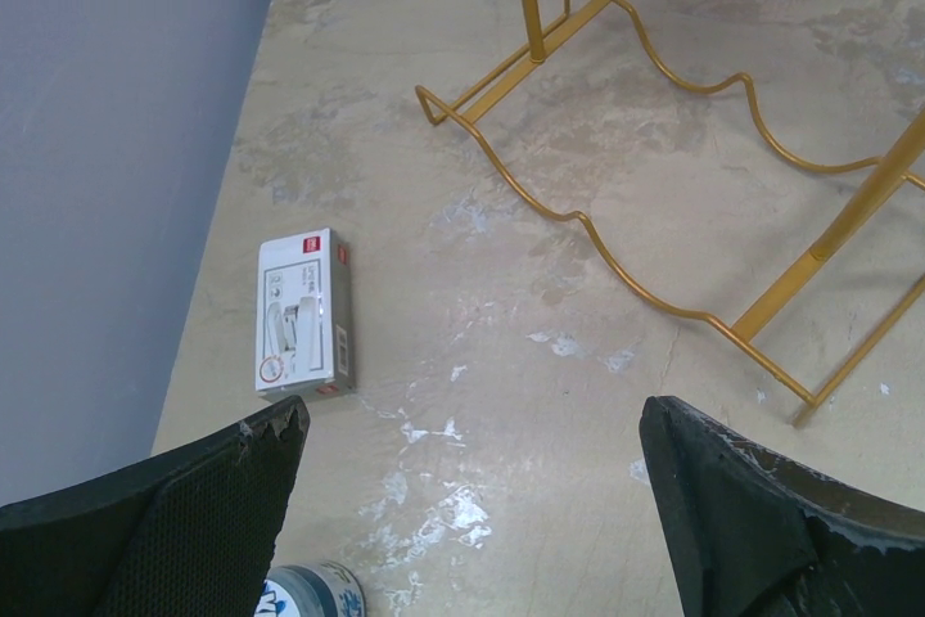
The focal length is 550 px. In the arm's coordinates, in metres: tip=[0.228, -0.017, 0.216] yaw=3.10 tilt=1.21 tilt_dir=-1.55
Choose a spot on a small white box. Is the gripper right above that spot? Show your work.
Small white box: pixel (302, 315)
Going straight down, the gripper lands at: (553, 478)
Offset right in the picture ≈ -0.159 m
Offset up in the picture ≈ 0.100 m
Picture right, in the arm's axes = (cos(yaw), sin(yaw)) = (cos(3.10), sin(3.10)) = (-0.999, 0.042)
Picture up, in the arm's axes = (-sin(yaw), cos(yaw)) = (-0.042, -0.999)
Move = offset right × picture right + offset up × picture up = -0.159 × (-0.999, 0.042) + 0.100 × (-0.042, -0.999) = (0.155, -0.107) m
Target = tip + move = (0.228, -0.017) + (0.155, -0.107) = (0.383, -0.124) m
Distance to move = √(0.155² + (-0.107)²) = 0.188 m
Lined up (within 0.02 m)? 0.188 ≥ 0.02, so no
